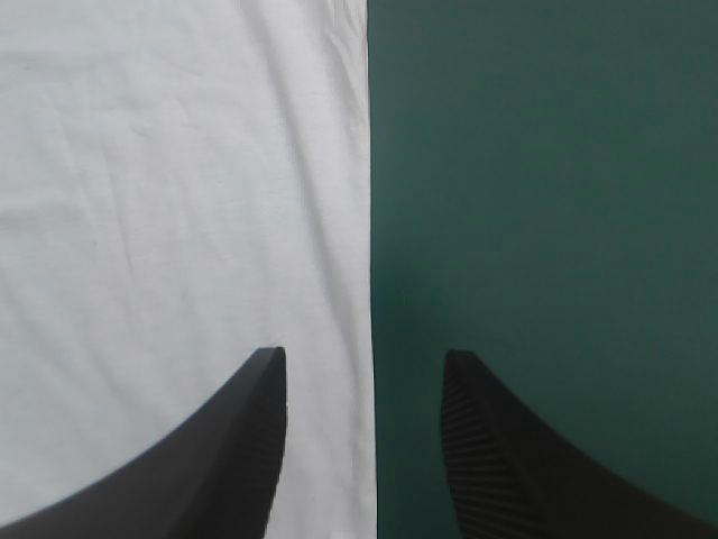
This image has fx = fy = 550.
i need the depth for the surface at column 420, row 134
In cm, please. About 30.2 centimetres
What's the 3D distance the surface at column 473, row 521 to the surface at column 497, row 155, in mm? About 232 millimetres
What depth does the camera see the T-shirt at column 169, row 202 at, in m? About 0.301 metres
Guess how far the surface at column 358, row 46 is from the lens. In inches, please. About 12.0 inches
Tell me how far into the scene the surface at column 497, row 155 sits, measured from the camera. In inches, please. About 11.8 inches
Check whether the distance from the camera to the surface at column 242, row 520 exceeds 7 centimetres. Yes
